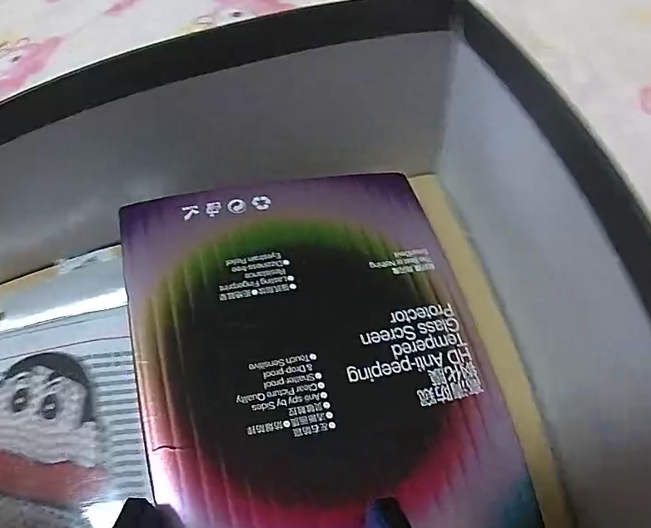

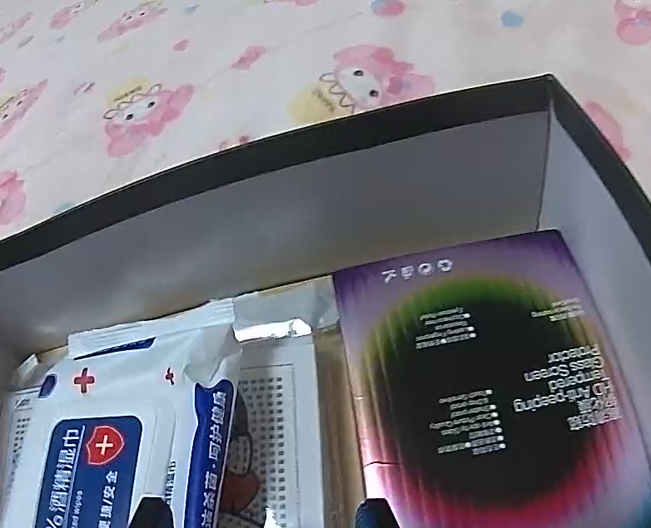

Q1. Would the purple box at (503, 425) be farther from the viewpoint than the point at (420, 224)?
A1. No.

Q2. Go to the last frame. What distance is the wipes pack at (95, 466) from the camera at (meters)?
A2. Around 0.154 m.

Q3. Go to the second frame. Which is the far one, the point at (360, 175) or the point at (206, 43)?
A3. The point at (206, 43).

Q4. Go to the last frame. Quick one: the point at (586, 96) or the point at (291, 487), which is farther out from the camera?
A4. The point at (586, 96).

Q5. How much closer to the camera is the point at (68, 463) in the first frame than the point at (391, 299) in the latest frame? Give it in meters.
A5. 0.072 m.

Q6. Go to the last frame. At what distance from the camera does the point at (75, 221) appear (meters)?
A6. Around 0.182 m.

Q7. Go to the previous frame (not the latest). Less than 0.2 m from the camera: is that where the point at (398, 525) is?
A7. Yes.

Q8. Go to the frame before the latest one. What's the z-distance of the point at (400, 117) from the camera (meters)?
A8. Around 0.177 m.

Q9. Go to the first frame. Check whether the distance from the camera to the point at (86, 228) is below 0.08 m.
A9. No.

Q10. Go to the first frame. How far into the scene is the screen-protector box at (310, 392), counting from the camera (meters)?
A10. Around 0.128 m.

